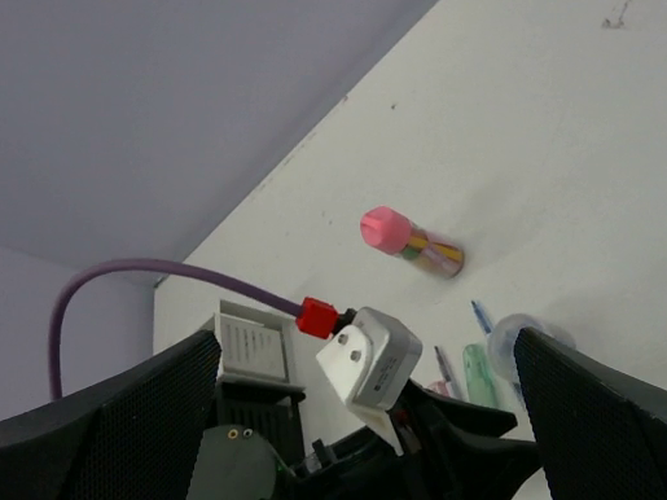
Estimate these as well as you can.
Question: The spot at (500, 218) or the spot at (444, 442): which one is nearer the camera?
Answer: The spot at (444, 442)

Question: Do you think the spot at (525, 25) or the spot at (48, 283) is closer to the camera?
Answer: The spot at (525, 25)

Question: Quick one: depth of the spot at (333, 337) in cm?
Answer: Approximately 27.7cm

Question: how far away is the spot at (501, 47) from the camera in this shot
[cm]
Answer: Approximately 61.9cm

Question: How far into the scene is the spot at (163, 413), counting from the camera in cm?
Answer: Approximately 11.1cm

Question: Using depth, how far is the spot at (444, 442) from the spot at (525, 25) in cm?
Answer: Approximately 52.5cm

